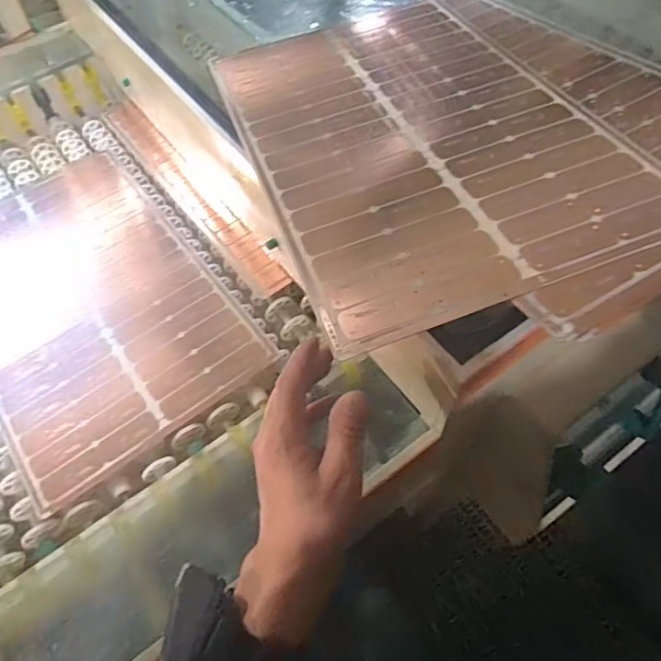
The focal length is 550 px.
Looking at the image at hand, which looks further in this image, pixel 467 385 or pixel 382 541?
pixel 382 541

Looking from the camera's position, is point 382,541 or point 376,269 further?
point 382,541

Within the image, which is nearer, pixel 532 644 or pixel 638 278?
pixel 638 278

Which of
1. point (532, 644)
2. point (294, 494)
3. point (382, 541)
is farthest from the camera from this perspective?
point (382, 541)

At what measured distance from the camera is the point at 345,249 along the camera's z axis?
45.2 cm

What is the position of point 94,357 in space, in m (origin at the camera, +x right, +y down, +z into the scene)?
(-0.292, 0.032, 0.654)

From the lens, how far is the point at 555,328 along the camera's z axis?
382 mm

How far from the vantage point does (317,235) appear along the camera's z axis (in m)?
0.465

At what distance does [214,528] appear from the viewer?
0.534 meters

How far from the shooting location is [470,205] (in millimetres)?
461

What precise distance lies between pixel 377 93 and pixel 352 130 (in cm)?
6.5

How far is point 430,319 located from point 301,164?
8.72 inches

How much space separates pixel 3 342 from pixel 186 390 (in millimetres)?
262

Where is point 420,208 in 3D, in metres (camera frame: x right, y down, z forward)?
(0.075, -0.104, 0.466)

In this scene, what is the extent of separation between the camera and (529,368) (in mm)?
602

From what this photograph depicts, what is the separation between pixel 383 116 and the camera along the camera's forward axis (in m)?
0.553

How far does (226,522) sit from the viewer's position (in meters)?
0.538

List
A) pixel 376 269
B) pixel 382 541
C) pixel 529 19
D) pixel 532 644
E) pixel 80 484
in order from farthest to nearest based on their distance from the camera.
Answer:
pixel 382 541
pixel 532 644
pixel 529 19
pixel 80 484
pixel 376 269

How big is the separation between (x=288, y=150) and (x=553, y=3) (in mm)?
582

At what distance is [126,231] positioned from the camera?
76.3cm

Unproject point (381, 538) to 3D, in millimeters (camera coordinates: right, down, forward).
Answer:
(87, 368, 991)

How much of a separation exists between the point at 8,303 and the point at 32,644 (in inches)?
17.13

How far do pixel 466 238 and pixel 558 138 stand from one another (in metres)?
0.153
